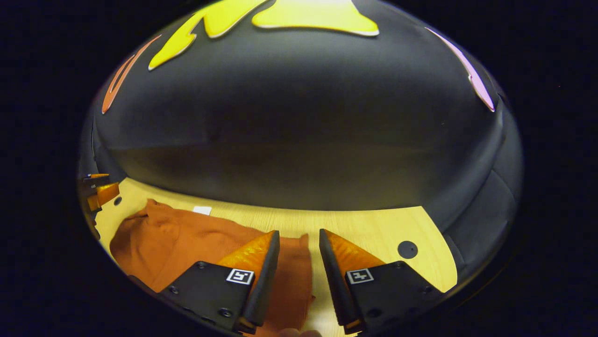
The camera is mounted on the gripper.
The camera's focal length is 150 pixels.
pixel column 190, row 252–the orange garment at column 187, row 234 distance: 0.048 m
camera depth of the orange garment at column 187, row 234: 0.213 m
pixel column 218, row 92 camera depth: 0.143 m
